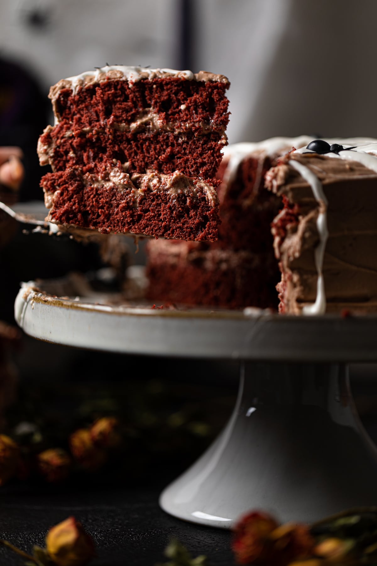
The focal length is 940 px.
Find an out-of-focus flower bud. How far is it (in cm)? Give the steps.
Position in the image: (86, 450)
Endpoints: (74, 432), (98, 468)
Span in pixels = √((98 − 74)² + (468 − 432)²) = 43 px
Real span ≈ 2.6 cm
Depth = focal length × real span / span in pixels = 940 × 2.6 / 43 = 56.8 cm
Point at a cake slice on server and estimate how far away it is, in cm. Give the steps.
Position in the image: (136, 152)
Endpoints: (41, 164), (226, 138)
Span in pixels = √((226 − 41)² + (164 − 138)²) = 187 px
Real span ≈ 10.3 cm
Depth = focal length × real span / span in pixels = 940 × 10.3 / 187 = 51.8 cm
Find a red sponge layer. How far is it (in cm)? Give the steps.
Position in the image: (133, 150)
Endpoints: (39, 144), (221, 155)
Span in pixels = √((221 − 39)² + (155 − 144)²) = 182 px
Real span ≈ 10.2 cm
Depth = focal length × real span / span in pixels = 940 × 10.2 / 182 = 52.7 cm
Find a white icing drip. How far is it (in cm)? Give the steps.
Position in the image: (323, 236)
Endpoints: (308, 167), (321, 313)
Span in pixels = √((321 − 308)² + (313 − 167)²) = 147 px
Real span ≈ 7.4 cm
Depth = focal length × real span / span in pixels = 940 × 7.4 / 147 = 47.3 cm
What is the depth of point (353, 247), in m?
0.484
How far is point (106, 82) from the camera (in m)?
0.519
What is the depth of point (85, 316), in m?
0.457
